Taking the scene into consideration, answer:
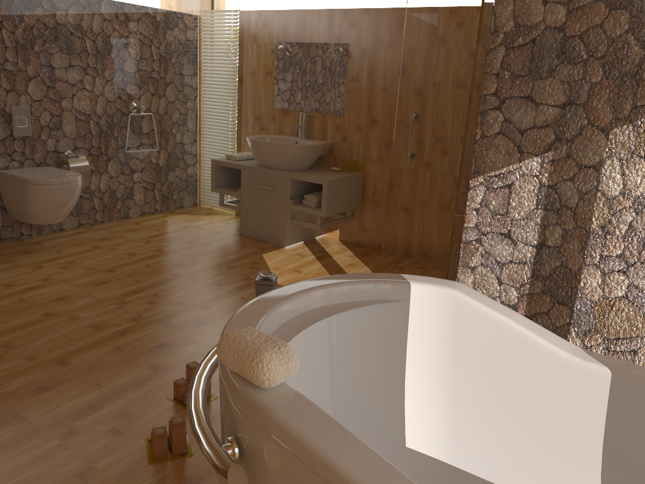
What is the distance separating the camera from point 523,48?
2.30 m

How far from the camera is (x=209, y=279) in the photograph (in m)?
3.47

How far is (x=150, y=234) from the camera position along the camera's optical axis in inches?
171

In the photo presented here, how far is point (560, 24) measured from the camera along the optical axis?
220 cm

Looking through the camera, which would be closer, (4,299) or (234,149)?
(4,299)

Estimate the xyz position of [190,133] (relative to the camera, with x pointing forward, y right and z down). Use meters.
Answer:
(5.10, -1.20, -0.99)

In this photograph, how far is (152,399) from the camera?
7.12 feet

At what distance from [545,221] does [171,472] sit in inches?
69.2

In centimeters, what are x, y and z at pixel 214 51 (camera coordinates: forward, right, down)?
(492, -95, -167)

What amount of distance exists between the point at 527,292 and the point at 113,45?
139 inches

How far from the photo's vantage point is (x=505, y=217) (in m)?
2.47

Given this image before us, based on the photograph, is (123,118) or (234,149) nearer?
(123,118)

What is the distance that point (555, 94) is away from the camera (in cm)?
226

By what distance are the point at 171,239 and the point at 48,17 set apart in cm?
174

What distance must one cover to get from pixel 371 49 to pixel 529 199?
2.11 m

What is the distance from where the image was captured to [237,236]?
446 cm

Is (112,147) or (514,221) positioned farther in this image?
(112,147)

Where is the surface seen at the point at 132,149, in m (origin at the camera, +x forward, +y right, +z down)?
(4.62, -1.57, -0.77)

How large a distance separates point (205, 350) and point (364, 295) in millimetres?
1253

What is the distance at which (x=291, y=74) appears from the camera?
449 centimetres

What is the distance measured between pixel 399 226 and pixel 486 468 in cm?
198

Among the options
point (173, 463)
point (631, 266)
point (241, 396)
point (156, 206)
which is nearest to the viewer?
point (241, 396)

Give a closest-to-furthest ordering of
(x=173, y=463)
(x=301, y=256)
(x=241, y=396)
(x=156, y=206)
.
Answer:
(x=241, y=396)
(x=173, y=463)
(x=301, y=256)
(x=156, y=206)
